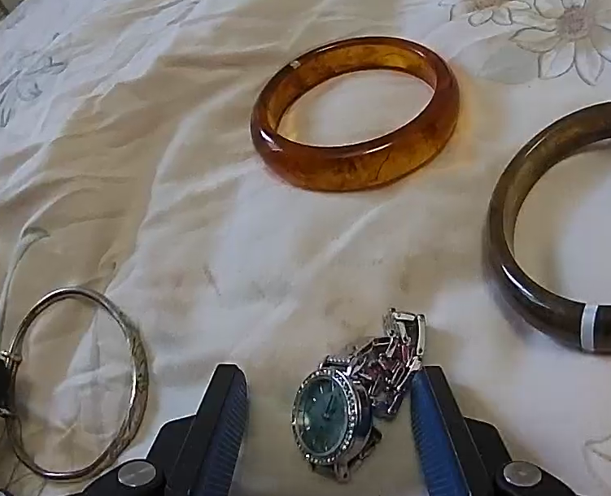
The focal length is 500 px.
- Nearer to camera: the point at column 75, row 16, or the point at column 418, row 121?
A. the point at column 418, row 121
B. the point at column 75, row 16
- A
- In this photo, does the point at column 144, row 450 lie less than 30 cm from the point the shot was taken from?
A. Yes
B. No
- A
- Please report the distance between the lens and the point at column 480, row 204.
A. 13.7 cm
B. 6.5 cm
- A
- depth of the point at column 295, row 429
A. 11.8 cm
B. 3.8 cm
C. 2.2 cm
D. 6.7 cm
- A
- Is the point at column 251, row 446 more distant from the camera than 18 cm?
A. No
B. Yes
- A
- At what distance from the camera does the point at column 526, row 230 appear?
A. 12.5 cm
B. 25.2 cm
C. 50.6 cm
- A
